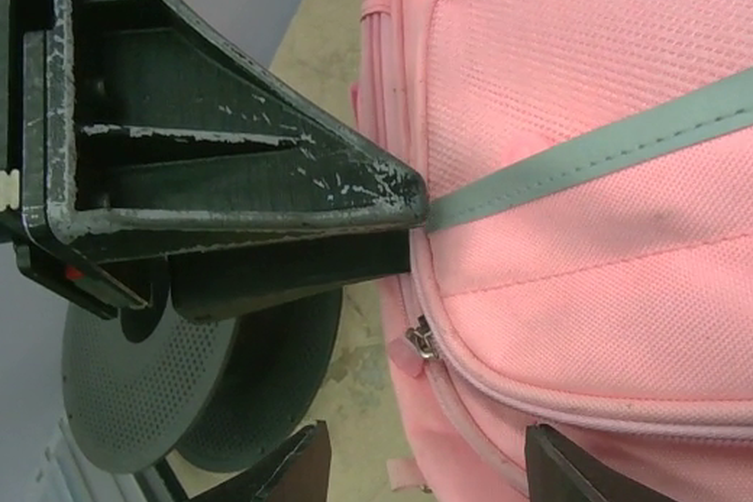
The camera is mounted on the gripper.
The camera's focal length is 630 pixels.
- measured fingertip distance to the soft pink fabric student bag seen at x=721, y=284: 7.2 centimetres
